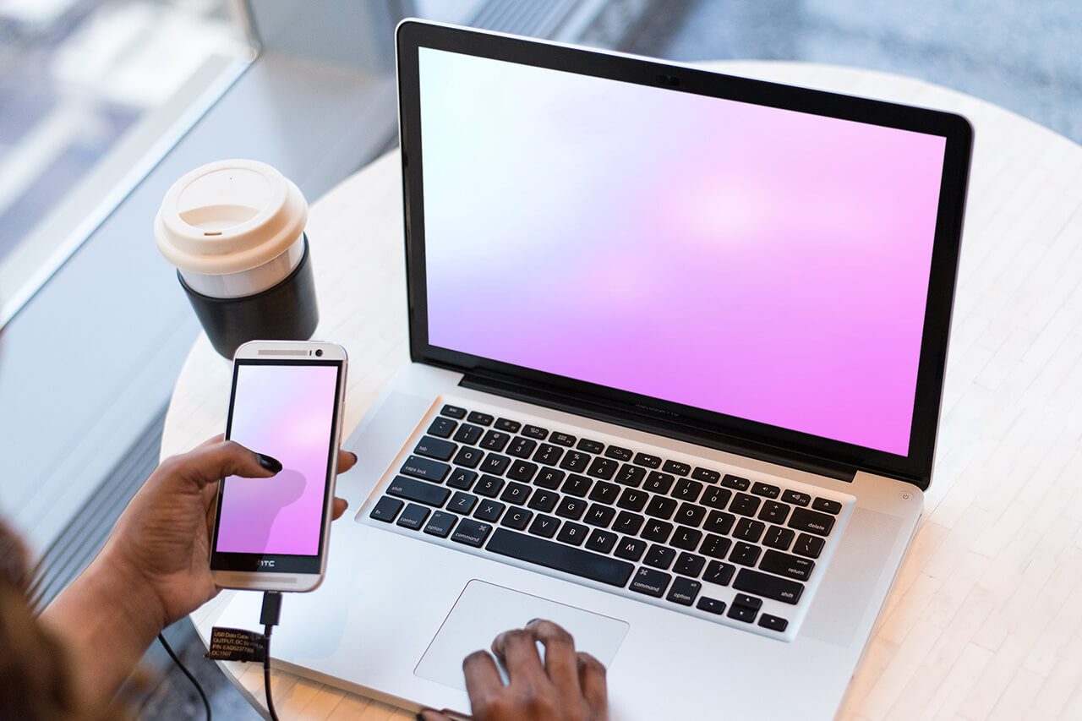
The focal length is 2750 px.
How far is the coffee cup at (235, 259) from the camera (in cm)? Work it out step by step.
Endpoints: (230, 159), (230, 360)
Actual size ~ 12.6 cm
Size in pixels = 360 - 159 = 201 px
Depth = focal length * actual size / size in pixels = 2750 * 12.6 / 201 = 172.4 cm
